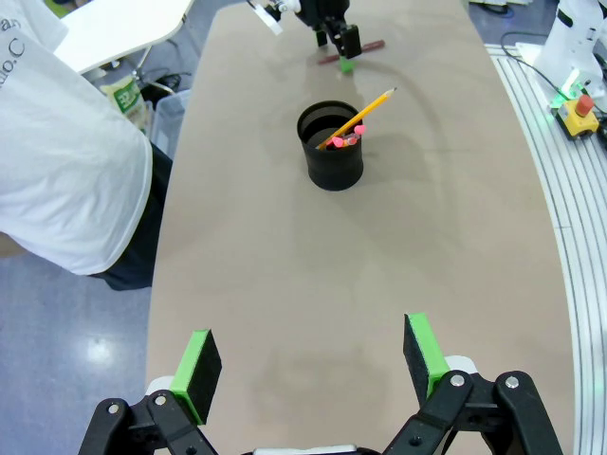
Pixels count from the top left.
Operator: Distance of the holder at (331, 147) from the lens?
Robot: Approx. 41.4 cm
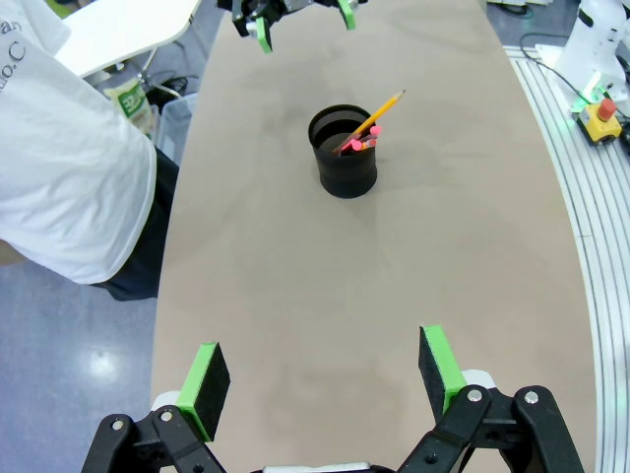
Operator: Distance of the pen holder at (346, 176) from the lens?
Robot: Approx. 44.3 cm
